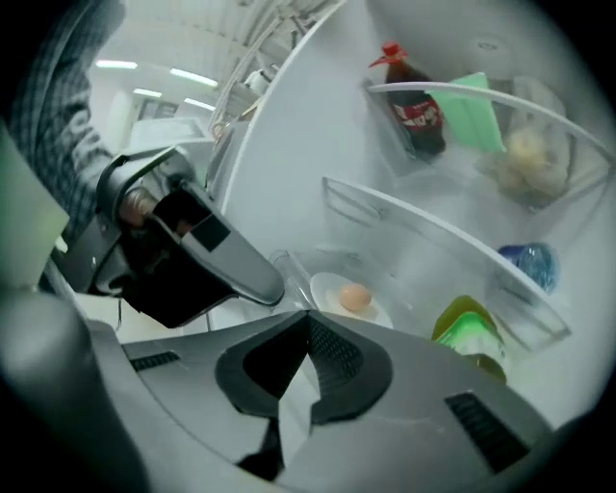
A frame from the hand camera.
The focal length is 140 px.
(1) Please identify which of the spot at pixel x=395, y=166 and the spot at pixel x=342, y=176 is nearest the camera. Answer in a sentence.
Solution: Between the spot at pixel x=395, y=166 and the spot at pixel x=342, y=176, the lens is nearest to the spot at pixel x=342, y=176.
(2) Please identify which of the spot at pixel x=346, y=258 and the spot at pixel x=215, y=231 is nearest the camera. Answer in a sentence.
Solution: Between the spot at pixel x=346, y=258 and the spot at pixel x=215, y=231, the lens is nearest to the spot at pixel x=215, y=231.
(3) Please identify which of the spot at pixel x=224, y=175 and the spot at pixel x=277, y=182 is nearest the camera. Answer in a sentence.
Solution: Between the spot at pixel x=224, y=175 and the spot at pixel x=277, y=182, the lens is nearest to the spot at pixel x=277, y=182.
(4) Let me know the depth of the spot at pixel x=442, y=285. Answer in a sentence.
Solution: From the viewpoint of this photo, the spot at pixel x=442, y=285 is 11.7 inches away.
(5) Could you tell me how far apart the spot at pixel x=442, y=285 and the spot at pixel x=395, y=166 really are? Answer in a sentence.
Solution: The direct distance between the spot at pixel x=442, y=285 and the spot at pixel x=395, y=166 works out to 13.9 inches.
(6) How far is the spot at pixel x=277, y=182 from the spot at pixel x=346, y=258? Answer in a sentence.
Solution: The distance from the spot at pixel x=277, y=182 to the spot at pixel x=346, y=258 is 12.5 inches.
